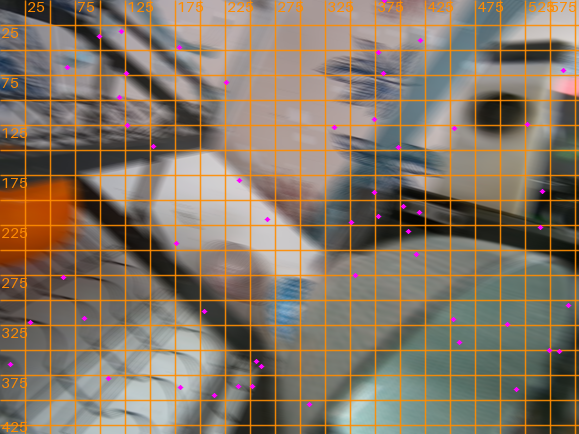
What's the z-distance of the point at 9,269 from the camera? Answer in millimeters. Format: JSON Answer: {"value_mm": 259}
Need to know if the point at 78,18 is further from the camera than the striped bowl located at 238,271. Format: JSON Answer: {"value": false}
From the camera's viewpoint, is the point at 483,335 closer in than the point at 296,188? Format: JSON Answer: {"value": true}
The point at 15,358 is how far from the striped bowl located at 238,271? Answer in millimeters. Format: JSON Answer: {"value_mm": 284}
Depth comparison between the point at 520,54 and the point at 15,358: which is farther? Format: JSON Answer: {"value": "point at 15,358"}
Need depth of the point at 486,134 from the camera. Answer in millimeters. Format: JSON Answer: {"value_mm": 134}
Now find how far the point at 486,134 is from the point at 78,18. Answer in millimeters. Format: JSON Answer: {"value_mm": 380}
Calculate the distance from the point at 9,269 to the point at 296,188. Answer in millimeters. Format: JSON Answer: {"value_mm": 638}
